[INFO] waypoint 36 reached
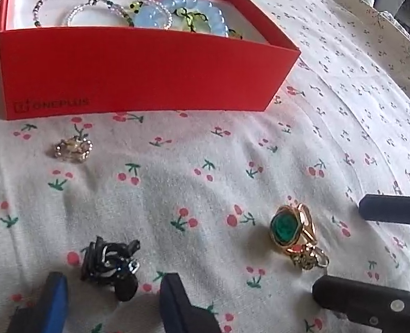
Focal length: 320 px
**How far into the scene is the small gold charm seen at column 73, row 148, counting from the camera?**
0.147m

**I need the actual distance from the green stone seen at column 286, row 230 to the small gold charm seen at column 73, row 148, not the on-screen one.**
0.115m

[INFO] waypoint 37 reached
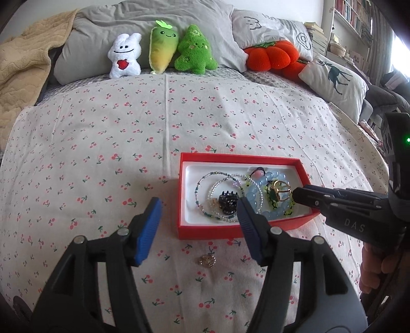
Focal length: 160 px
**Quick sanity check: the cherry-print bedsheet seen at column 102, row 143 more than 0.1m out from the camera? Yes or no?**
yes

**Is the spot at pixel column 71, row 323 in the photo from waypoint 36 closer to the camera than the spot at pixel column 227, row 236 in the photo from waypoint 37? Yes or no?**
yes

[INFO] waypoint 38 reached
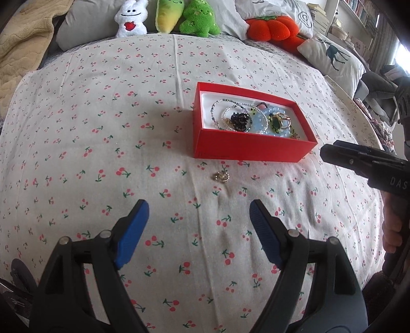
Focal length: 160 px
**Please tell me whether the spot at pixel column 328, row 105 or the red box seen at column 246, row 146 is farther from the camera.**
the spot at pixel column 328, row 105

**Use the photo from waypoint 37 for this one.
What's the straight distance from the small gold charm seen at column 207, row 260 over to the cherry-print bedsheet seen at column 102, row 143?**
0.253m

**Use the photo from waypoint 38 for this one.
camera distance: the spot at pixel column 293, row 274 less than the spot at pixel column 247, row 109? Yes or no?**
yes

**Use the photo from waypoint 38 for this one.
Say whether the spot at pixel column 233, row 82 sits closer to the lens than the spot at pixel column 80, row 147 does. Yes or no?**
no

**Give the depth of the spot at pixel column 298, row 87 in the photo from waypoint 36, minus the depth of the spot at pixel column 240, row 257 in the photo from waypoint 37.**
0.115m

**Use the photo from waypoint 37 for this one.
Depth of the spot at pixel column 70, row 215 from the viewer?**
0.157m

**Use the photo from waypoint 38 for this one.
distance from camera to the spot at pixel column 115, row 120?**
0.209m

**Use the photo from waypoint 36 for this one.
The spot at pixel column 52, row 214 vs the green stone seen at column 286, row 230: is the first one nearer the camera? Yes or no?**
yes

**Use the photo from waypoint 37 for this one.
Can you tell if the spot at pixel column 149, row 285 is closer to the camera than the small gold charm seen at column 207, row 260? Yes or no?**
yes

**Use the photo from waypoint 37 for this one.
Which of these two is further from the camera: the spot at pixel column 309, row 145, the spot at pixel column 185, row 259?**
the spot at pixel column 309, row 145

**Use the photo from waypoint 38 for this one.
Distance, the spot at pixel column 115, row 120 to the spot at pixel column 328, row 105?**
0.600m

